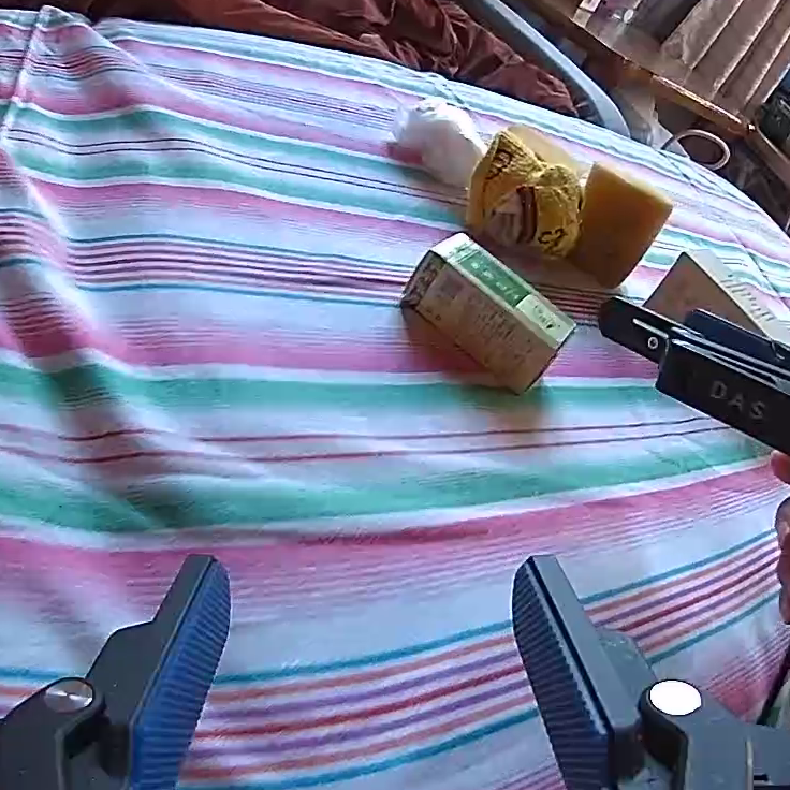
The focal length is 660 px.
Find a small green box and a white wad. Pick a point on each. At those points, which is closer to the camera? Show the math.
Small green box: at (484, 315), depth ≈ 27.9 cm
White wad: at (436, 132), depth ≈ 38.9 cm
Depths: 27.9 < 38.9
Answer: small green box
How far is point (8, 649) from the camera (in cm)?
13.9
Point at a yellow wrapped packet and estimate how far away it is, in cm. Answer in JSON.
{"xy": [525, 193], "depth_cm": 34.7}
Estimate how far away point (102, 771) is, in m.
0.066
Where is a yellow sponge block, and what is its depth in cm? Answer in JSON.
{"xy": [624, 223], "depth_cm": 37.2}
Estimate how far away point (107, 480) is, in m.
0.184
